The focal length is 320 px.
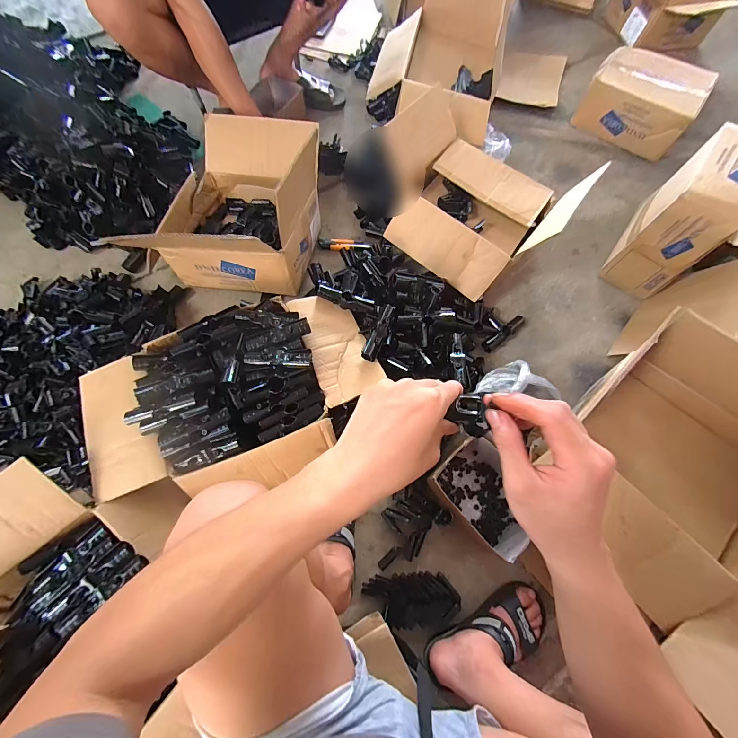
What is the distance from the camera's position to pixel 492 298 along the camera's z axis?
90.7 centimetres

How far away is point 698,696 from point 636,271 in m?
0.857

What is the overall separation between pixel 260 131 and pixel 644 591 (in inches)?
48.80

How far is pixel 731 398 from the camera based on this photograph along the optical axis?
58.9cm

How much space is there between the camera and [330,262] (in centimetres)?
93.4

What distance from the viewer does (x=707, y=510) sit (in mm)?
604

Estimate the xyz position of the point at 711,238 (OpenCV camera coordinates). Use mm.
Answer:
(747, -286, 709)

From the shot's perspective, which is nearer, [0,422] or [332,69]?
[0,422]

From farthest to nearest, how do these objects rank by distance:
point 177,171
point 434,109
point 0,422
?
point 177,171
point 434,109
point 0,422

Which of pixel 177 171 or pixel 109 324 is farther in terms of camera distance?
pixel 177 171

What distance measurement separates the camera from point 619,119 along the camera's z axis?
110.0 cm

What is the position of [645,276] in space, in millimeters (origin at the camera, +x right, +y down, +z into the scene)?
(725, -244, 851)

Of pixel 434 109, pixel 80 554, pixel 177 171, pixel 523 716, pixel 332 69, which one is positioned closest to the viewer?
pixel 523 716

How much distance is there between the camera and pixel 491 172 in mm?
917

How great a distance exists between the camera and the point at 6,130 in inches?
38.24

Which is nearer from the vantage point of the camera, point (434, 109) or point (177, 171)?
point (434, 109)

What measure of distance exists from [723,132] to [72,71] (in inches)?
74.98

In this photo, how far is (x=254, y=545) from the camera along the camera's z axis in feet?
0.771

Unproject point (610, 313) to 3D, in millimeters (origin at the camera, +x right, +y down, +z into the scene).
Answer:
(688, -157, 924)

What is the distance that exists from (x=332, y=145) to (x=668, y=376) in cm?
110.1

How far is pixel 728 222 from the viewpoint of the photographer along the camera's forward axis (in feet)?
2.254

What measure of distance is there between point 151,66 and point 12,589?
1127 mm

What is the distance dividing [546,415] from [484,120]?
43.24 inches
